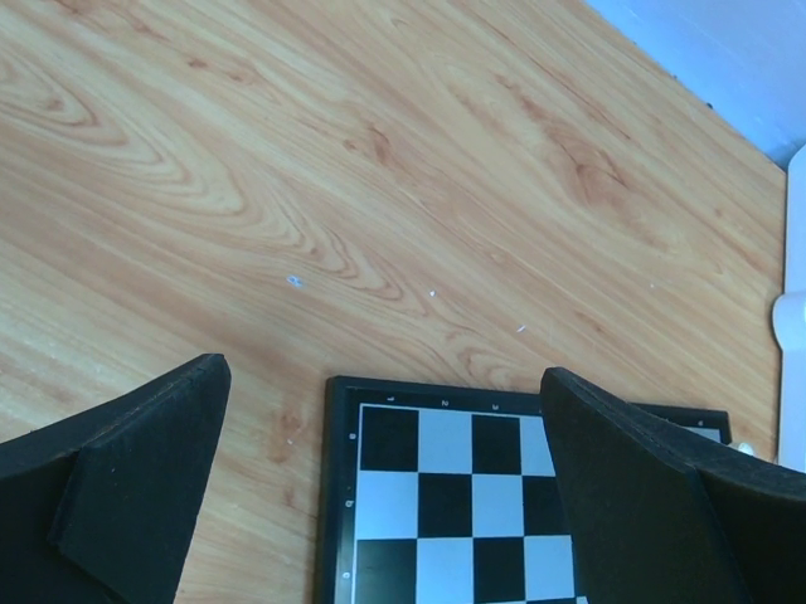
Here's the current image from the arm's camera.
Question: is the chessboard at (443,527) left of the jaws
Return JSON.
Answer: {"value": false}

Question: would 2.2 cm of forward travel leave the gripper short of the chessboard
Return JSON.
Answer: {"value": false}

